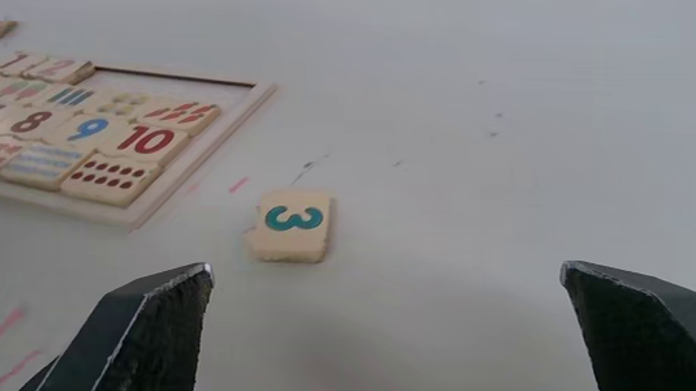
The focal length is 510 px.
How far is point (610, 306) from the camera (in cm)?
8.4
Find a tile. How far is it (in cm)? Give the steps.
Pixel: (292, 224)
Endpoints: (256, 223), (329, 227)
Size in pixels = sqrt((329 - 256)^2 + (227 - 223)^2) = 73 px
Actual size: about 2.7 cm
Distance from the camera = focal length * actual size / size in pixels = 510 * 2.7 / 73 = 18.9 cm
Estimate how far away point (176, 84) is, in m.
0.29
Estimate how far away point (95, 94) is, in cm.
28.0
